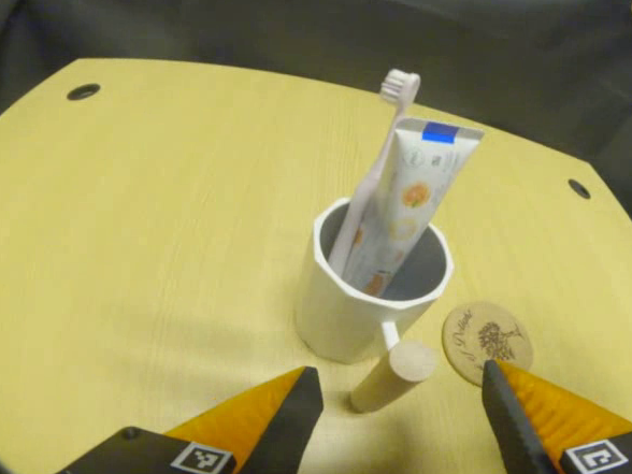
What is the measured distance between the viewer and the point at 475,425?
194mm

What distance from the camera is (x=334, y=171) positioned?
369 millimetres

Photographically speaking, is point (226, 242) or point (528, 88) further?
point (528, 88)

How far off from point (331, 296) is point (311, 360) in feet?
0.27

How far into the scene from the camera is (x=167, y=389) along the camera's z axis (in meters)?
0.19

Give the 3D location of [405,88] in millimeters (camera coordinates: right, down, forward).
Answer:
(42, -86, 156)

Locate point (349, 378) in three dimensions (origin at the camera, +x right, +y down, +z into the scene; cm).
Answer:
(1.8, 10.9, 21.5)

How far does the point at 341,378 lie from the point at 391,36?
55.0 cm

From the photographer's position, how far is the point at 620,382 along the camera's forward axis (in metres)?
0.22

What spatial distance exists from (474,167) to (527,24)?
313 millimetres

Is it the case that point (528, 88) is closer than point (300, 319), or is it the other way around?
point (300, 319)

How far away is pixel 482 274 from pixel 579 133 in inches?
19.03

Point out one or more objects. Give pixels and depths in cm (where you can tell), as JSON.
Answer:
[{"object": "yellow wooden table", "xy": [94, 263]}, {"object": "round wooden coaster", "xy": [487, 340], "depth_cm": 24.9}, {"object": "white cup", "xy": [363, 305], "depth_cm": 15.9}, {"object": "white toothbrush", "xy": [387, 145]}, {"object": "toothpaste tube", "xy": [421, 187], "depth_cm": 15.9}]

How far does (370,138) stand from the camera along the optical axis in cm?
43.7

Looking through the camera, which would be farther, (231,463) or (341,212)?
(341,212)

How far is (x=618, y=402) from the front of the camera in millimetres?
204

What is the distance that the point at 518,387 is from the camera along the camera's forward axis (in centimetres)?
10.3

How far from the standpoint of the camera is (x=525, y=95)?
488mm
